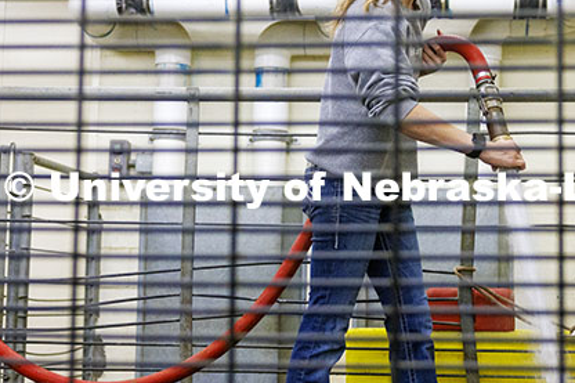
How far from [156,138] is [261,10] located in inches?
41.3

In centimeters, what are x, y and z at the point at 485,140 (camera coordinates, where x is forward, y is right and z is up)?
(267, 51, 13)

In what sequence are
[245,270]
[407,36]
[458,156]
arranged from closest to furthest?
[407,36] < [245,270] < [458,156]

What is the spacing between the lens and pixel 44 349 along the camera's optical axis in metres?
6.73

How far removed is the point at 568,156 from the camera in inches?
248

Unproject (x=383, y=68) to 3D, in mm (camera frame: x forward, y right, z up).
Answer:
(2002, 184, 235)

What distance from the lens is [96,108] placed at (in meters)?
5.71

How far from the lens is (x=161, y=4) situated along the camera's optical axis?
610 centimetres

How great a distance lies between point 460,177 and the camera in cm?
241

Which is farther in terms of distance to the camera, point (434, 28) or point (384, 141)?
point (434, 28)

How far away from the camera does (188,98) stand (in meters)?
2.65

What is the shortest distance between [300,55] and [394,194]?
17.2 feet

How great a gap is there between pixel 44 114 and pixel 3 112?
0.35m

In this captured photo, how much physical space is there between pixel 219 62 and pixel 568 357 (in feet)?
11.5

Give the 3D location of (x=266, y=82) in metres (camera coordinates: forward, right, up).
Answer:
(6.10, -0.12, 0.63)

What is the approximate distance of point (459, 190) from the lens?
4.71m

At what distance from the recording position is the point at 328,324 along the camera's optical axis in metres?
2.64

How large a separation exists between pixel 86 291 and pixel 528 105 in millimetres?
2754

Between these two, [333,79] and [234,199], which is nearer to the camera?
[234,199]

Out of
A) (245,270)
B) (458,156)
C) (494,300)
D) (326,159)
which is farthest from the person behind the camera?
(458,156)

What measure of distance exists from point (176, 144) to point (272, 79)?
69cm

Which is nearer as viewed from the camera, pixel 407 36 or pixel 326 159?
pixel 407 36

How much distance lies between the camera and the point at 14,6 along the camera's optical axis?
268 inches
